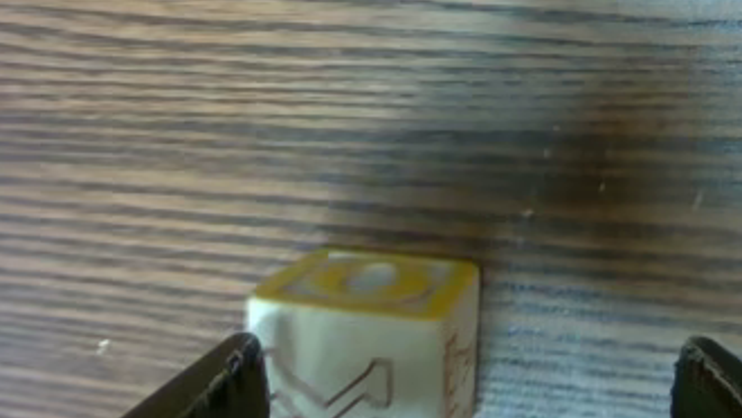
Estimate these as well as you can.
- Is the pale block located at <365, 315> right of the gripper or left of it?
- Left.
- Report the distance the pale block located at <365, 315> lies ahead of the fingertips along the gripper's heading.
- 0.010 meters.
